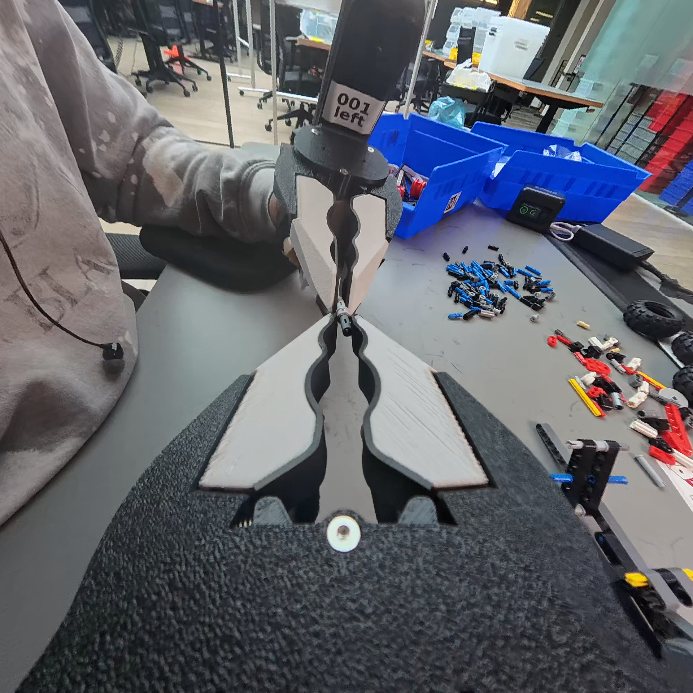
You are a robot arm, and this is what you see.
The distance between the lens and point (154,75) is 3.4m.
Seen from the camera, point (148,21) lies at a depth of 3.1m.
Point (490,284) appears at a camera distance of 0.4m.
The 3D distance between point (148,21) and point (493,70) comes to 3.8m.
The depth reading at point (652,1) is 3.6m.
